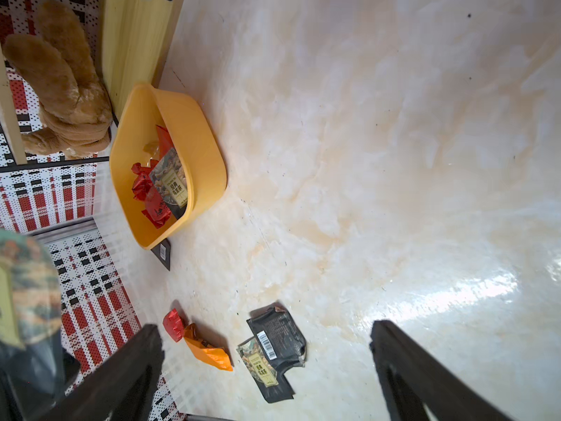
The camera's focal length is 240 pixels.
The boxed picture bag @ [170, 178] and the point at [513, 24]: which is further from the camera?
The more distant is the boxed picture bag @ [170, 178].
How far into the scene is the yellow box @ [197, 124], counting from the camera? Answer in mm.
About 270 millimetres.
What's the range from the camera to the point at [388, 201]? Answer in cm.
19.6 centimetres from the camera.
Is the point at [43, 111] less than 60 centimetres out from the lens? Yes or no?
Yes
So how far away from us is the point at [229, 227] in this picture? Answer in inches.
The camera is 13.0 inches from the point at [229, 227].
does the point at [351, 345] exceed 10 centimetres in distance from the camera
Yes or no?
Yes
